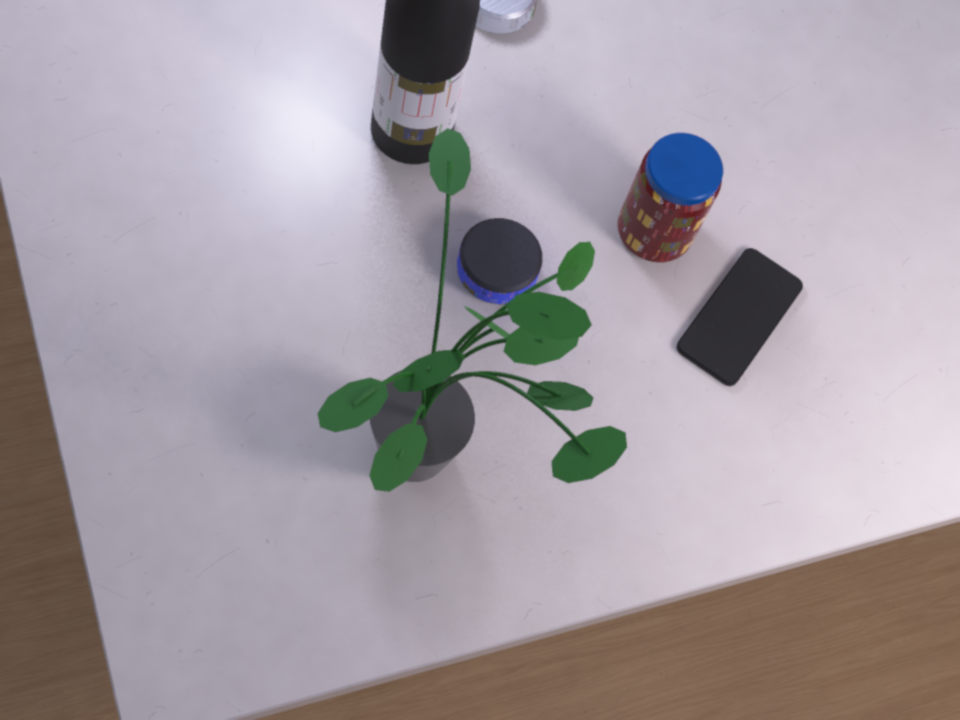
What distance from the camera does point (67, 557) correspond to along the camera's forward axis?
2.099 metres

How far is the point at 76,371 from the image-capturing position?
155.4 centimetres

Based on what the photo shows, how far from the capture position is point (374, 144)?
1695mm

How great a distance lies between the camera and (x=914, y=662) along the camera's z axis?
2189 mm

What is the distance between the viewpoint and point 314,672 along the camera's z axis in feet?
4.819

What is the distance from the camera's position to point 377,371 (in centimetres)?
159.4

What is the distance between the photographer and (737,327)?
165.5 cm

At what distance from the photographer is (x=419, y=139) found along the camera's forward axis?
64.76 inches

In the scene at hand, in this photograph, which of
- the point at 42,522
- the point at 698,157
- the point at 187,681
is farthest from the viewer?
the point at 42,522

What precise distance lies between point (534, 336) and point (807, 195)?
1.826 feet

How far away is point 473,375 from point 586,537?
12.12 inches

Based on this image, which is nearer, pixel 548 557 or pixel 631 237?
pixel 548 557

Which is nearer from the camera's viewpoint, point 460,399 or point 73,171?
point 460,399

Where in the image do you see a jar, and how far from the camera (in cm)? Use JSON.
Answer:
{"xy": [670, 197], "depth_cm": 156.2}

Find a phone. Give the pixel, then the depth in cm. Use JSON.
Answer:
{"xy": [739, 317], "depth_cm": 165.9}

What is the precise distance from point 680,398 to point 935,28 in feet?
1.886

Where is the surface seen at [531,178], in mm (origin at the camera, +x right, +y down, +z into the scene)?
(55, -192, 1703)

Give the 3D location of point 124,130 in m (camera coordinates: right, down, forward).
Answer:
(-0.368, -0.238, 1.664)

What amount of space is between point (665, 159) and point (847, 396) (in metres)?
0.314
